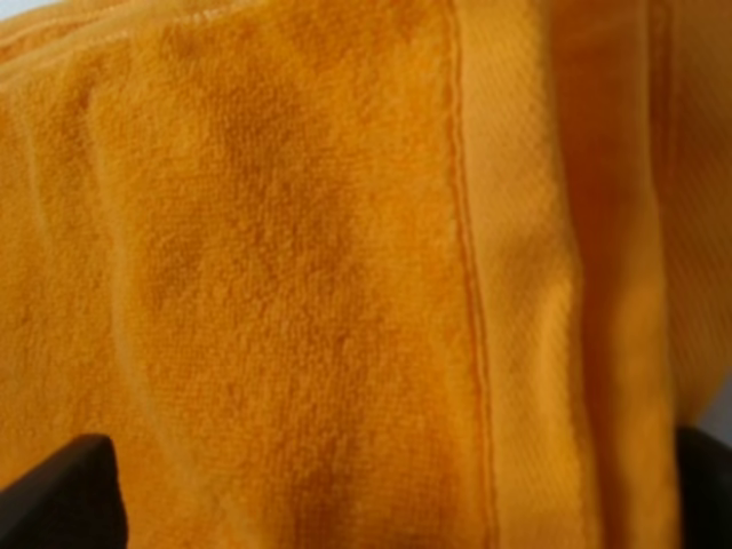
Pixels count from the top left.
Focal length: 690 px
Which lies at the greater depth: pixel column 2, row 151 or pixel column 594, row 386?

pixel column 2, row 151

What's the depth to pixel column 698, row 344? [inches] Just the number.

4.3

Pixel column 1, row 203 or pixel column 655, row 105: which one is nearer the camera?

pixel column 655, row 105

